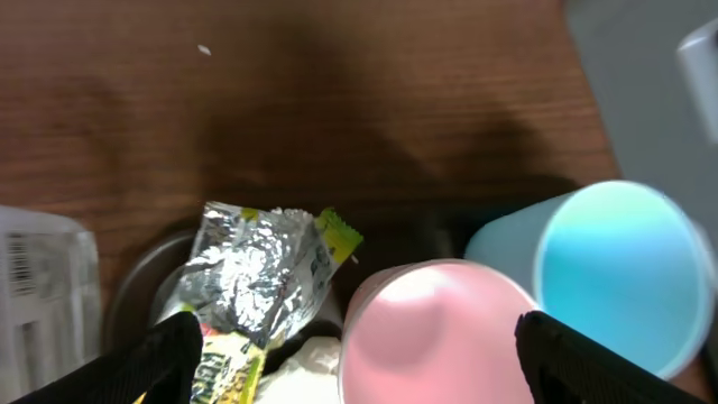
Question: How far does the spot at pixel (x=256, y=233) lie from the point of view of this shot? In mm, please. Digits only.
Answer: 170

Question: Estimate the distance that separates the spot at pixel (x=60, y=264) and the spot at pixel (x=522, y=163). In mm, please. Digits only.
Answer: 248

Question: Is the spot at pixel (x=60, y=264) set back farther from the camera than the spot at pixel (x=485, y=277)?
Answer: yep

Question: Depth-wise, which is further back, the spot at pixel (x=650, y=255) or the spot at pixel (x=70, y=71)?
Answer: spot at pixel (x=70, y=71)

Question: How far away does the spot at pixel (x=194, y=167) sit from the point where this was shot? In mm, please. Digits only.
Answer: 197

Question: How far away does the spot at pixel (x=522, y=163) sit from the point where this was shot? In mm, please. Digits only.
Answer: 233

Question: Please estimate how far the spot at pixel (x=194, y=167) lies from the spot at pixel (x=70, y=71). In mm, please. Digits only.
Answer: 82

